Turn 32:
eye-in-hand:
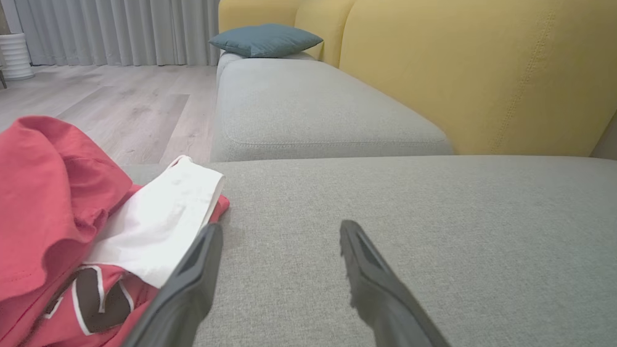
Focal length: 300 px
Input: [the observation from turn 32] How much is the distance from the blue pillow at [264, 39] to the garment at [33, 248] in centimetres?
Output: 166.3 centimetres
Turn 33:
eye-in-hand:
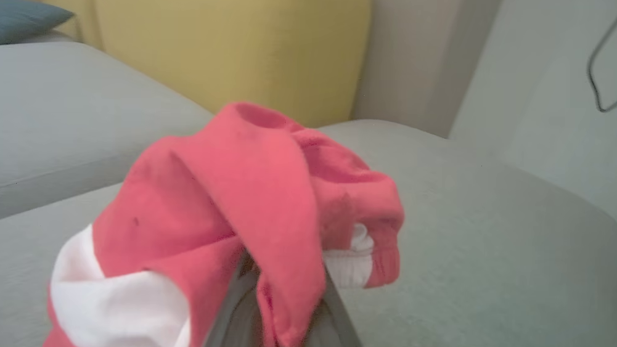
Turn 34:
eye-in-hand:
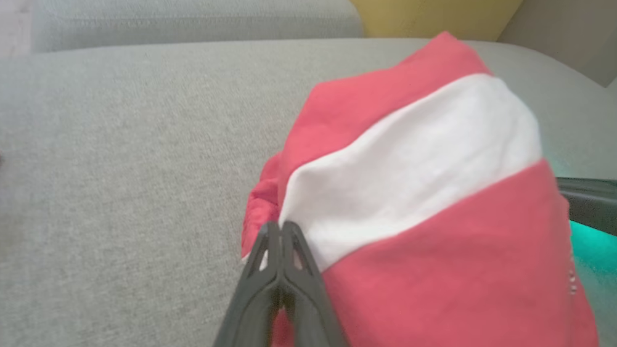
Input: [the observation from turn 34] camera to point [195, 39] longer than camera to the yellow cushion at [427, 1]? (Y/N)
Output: N
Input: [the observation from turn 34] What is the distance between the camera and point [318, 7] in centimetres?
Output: 55.9 centimetres
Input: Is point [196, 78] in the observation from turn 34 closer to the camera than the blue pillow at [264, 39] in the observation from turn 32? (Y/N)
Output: Y
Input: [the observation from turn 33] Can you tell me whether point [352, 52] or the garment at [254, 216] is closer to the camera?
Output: the garment at [254, 216]
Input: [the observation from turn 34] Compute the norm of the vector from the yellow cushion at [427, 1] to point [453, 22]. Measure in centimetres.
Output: 7.9 centimetres
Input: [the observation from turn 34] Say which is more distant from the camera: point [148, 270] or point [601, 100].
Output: point [601, 100]
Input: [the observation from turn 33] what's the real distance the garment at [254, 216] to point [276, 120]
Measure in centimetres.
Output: 5.9 centimetres
